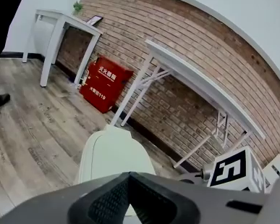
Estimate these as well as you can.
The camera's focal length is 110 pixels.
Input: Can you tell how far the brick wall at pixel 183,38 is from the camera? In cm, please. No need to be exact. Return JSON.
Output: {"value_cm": 92}
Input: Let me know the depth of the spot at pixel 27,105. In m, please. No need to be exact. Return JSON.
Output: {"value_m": 0.59}
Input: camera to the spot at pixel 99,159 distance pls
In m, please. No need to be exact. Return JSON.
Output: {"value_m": 0.25}
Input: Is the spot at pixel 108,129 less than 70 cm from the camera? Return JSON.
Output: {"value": true}
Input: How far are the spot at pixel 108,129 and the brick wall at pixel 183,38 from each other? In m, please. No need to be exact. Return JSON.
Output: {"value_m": 1.09}
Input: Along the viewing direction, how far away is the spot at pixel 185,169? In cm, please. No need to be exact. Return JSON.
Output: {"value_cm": 116}
